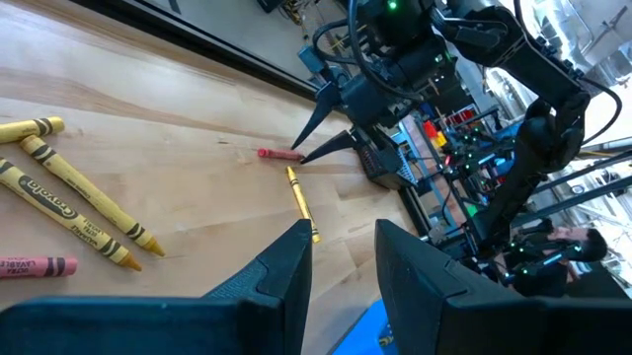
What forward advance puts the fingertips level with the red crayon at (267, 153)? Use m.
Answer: Roughly 0.246 m ahead of the tips.
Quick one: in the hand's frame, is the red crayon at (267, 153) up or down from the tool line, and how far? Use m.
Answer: Move 0.037 m down.
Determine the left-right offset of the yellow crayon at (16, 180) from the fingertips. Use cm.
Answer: Something like 15.4 cm to the left.
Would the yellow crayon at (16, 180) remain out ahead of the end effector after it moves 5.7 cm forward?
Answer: No.
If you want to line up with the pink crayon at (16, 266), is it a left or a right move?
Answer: Left, as far as I can tell.
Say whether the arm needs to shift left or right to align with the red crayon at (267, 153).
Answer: Confirmed: left.
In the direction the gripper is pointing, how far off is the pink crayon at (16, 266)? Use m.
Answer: 0.018 m ahead.
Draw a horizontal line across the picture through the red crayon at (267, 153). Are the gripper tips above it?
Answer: No.
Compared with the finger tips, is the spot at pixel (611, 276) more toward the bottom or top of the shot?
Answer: The spot at pixel (611, 276) is nearer the bottom of the shot than the finger tips.
